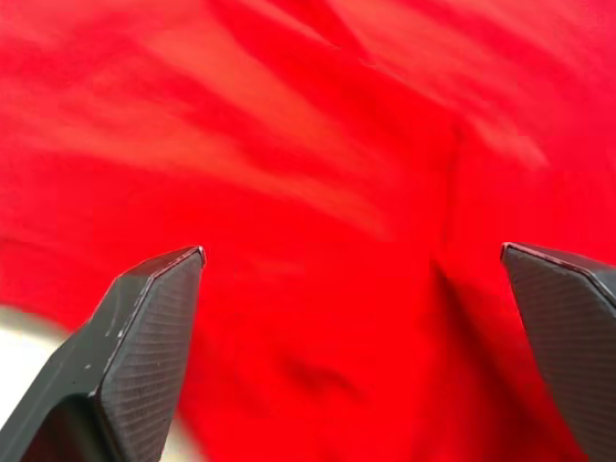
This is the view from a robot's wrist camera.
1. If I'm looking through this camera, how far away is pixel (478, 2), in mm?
217 millimeters
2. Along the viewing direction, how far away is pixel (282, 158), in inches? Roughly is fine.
6 inches
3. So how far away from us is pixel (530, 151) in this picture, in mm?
171 millimeters
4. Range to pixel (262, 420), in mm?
111 millimeters
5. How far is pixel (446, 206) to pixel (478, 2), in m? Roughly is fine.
0.13 meters
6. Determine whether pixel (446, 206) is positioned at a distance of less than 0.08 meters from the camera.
no
